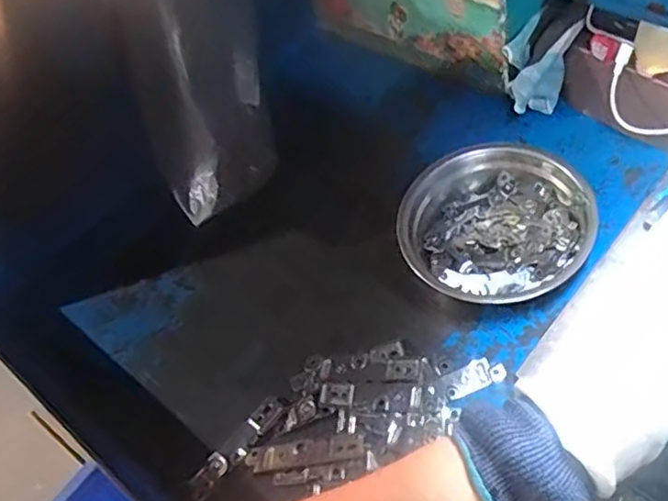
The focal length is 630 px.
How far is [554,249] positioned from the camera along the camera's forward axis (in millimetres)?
455

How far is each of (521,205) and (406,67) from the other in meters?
0.239

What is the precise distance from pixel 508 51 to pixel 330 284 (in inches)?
9.77

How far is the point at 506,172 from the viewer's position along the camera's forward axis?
0.512 m

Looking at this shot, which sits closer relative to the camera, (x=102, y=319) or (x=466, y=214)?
(x=466, y=214)

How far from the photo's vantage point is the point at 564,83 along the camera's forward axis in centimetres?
54.6

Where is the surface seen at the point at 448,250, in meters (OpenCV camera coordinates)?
(0.091, 0.000, 0.494)

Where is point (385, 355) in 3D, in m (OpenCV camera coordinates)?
(0.040, 0.080, 0.477)

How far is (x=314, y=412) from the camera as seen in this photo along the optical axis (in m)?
0.469

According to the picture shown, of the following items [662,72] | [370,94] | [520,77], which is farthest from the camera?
[370,94]

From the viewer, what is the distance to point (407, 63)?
0.659 m

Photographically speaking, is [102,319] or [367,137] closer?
[102,319]

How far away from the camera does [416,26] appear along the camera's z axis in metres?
0.626

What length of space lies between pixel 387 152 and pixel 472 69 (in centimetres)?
13.6

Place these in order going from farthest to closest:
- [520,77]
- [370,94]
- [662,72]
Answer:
[370,94]
[520,77]
[662,72]

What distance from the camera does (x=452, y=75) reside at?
0.627 m

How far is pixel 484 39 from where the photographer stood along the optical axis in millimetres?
562

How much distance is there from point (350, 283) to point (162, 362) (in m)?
0.182

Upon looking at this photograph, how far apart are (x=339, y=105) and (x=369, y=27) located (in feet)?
0.273

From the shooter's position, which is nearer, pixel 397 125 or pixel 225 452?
pixel 225 452

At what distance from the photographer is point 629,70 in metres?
0.471

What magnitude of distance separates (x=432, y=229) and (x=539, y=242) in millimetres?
92

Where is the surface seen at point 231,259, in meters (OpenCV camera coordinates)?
(-0.089, 0.008, 0.582)
